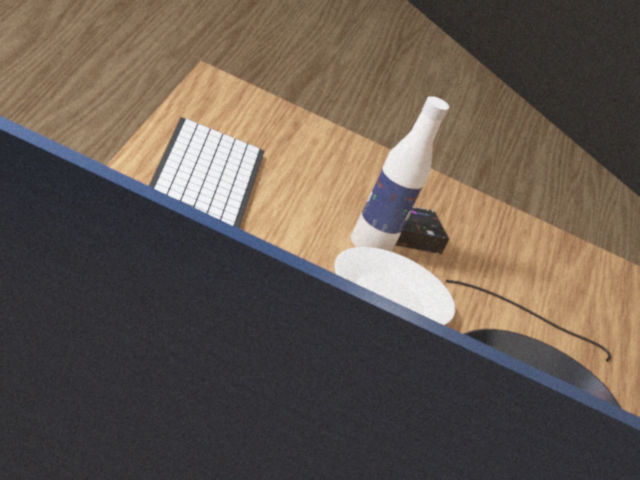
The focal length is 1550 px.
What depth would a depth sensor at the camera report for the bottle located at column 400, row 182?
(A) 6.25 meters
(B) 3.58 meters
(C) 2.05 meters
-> C
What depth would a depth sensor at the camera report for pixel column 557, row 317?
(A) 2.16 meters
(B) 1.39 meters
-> A
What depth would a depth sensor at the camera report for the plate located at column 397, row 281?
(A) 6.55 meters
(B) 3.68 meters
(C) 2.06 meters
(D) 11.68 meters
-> C
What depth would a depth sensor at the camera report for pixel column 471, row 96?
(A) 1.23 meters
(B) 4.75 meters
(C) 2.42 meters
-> B
